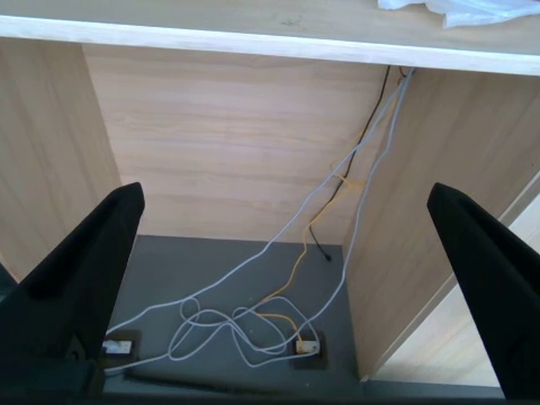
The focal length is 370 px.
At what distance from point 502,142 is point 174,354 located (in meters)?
0.972

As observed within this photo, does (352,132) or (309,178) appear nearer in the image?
(352,132)

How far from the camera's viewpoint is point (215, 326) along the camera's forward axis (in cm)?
114.3

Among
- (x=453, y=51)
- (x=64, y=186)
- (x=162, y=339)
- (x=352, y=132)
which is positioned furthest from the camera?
(x=162, y=339)

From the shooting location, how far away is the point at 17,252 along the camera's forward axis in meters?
0.675

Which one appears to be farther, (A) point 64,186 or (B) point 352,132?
(B) point 352,132

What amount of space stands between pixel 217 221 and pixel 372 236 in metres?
0.521

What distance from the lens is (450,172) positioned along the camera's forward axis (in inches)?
27.19

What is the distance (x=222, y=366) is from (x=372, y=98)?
84.0cm

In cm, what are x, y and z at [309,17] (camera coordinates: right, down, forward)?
(3.8, -17.8, 36.6)

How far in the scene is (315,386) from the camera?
1.064m

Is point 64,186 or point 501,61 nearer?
point 501,61

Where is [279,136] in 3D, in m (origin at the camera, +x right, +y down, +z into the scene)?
(0.026, -0.177, 1.027)

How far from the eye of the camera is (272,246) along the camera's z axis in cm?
133.4

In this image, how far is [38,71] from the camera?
2.303ft

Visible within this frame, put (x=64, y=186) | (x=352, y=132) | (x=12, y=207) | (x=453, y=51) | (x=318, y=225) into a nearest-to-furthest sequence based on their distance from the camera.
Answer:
(x=453, y=51)
(x=12, y=207)
(x=64, y=186)
(x=352, y=132)
(x=318, y=225)

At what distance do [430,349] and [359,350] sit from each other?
287 millimetres

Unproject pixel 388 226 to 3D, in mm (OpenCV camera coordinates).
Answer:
(295, 62, 945)

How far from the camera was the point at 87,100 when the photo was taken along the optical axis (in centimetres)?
90.0

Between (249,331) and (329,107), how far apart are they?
27.30 inches

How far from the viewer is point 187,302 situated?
1188 millimetres

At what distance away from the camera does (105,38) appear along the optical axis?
344 millimetres

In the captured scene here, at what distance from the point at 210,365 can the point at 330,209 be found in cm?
59.5
